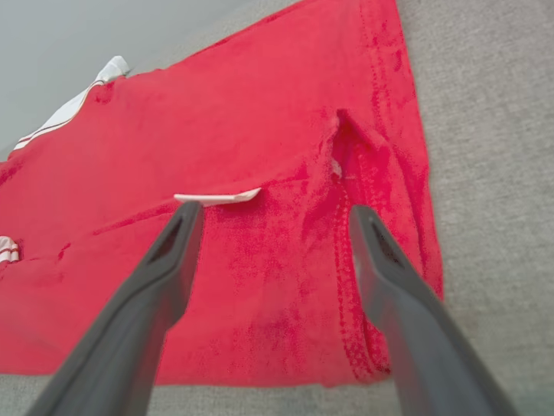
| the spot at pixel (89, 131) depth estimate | 314 millimetres |
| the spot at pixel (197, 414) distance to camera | 148 millimetres |
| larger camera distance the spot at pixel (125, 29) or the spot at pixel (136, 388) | the spot at pixel (125, 29) |
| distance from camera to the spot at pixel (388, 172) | 144 millimetres |
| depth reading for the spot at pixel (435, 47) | 166 millimetres |
